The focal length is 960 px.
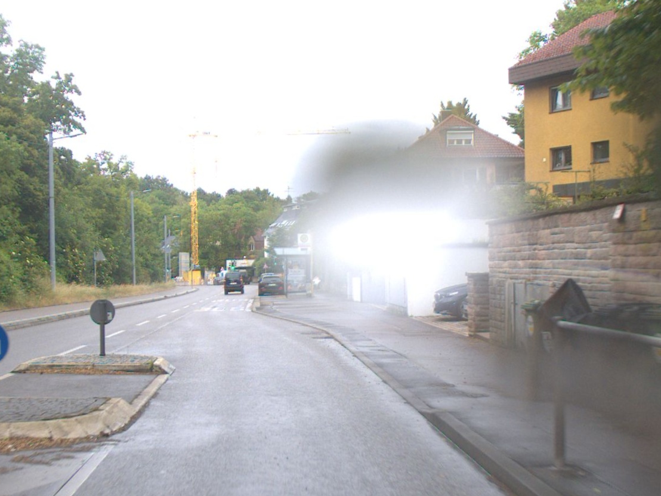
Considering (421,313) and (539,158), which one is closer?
(421,313)

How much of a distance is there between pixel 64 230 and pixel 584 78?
175 ft

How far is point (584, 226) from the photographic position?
1460 centimetres

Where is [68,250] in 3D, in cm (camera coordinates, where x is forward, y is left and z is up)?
(6129, 1680, -16)

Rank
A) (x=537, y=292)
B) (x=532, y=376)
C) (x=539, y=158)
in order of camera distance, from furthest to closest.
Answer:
(x=539, y=158), (x=537, y=292), (x=532, y=376)

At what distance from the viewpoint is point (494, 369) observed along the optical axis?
48.9 ft

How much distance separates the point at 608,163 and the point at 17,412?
36.2m

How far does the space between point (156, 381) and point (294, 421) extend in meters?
3.91

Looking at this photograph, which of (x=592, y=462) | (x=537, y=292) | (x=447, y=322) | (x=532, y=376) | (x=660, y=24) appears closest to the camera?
(x=592, y=462)

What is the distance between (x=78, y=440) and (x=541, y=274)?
10088 millimetres

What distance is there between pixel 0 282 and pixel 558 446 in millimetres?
34510

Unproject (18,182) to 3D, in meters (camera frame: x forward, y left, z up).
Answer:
(58.80, 19.23, 3.81)

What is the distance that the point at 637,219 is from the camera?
496 inches

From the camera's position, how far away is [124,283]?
79.2 meters

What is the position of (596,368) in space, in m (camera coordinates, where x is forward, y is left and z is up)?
(12.75, -3.49, -1.51)

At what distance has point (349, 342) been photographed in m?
20.9

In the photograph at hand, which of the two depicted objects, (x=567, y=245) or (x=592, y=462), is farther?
(x=567, y=245)

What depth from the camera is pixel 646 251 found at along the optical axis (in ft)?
40.5

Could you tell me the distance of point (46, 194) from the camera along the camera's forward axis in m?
60.0

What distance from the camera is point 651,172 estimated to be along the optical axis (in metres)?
10.1

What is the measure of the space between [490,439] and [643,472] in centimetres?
164

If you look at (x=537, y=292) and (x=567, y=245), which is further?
(x=537, y=292)

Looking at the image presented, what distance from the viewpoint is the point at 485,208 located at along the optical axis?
31.4 m
